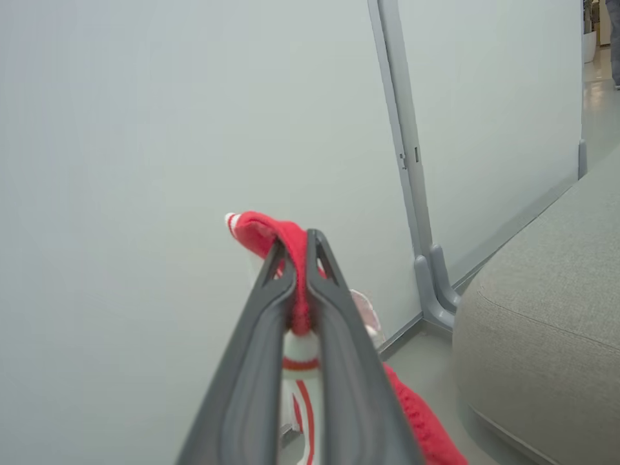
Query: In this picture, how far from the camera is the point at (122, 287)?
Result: 17.1 inches.
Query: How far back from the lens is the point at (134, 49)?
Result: 14.8 inches.
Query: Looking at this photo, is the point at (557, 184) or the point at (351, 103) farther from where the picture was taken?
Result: The point at (557, 184).
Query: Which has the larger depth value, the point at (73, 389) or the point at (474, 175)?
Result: The point at (474, 175).
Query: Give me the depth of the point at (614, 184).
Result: 24.3 inches.
